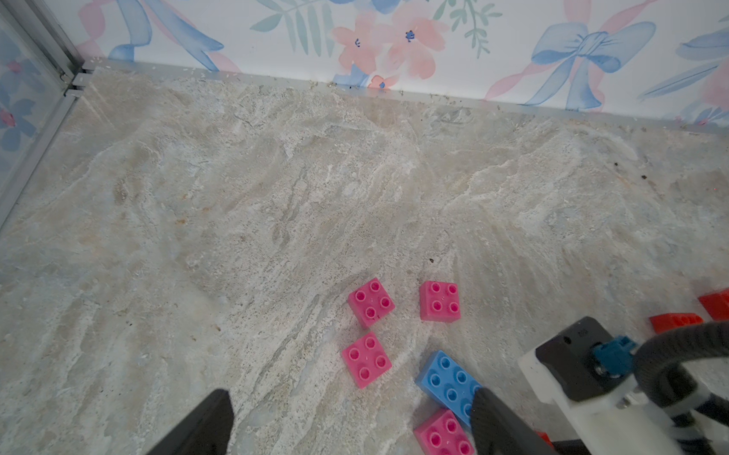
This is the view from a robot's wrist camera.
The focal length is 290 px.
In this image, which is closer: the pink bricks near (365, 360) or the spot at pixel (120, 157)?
pink bricks near (365, 360)
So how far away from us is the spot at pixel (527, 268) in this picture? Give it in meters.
0.323
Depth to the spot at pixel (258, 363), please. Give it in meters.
0.241
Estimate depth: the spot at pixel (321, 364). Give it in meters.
0.248
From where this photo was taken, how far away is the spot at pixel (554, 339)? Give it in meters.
0.171
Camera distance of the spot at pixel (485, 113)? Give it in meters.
0.425
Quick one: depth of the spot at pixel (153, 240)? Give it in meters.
0.274
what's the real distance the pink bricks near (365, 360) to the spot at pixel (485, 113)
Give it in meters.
0.362
